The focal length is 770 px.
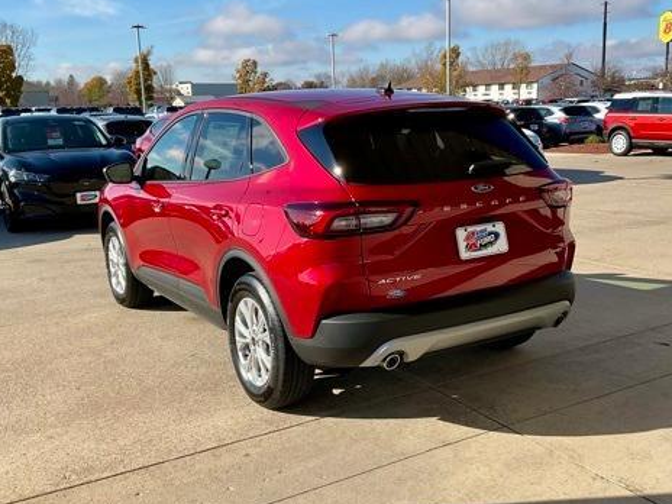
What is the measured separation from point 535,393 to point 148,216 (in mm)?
2998

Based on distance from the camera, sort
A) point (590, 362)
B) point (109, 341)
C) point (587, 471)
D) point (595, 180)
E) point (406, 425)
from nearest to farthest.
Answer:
1. point (587, 471)
2. point (406, 425)
3. point (590, 362)
4. point (109, 341)
5. point (595, 180)

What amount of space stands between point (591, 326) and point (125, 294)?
376 cm

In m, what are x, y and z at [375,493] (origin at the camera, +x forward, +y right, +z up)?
(3.36, 0.18, -1.06)

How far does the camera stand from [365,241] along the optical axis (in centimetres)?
360

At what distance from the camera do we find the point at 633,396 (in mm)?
4242

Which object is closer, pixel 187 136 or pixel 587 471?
pixel 587 471

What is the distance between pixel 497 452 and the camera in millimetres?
3672

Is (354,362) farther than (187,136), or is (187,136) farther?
(187,136)

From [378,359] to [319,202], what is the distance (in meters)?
0.81

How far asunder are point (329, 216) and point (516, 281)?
114 cm

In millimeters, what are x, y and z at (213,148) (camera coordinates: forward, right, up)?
(4855, -763, 648)

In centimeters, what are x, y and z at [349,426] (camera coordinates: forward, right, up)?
(408, 7, -92)

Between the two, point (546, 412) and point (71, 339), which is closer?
point (546, 412)

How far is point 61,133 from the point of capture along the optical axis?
11864 millimetres

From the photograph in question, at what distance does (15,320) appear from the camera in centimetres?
629

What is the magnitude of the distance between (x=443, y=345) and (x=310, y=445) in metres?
0.84

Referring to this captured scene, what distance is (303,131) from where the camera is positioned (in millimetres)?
3969

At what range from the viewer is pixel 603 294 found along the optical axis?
6.39 m

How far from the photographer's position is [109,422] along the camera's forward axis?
4.26 m

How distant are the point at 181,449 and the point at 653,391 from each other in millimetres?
2612

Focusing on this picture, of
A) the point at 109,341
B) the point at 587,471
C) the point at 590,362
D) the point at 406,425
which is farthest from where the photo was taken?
the point at 109,341

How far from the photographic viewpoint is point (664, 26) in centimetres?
3986
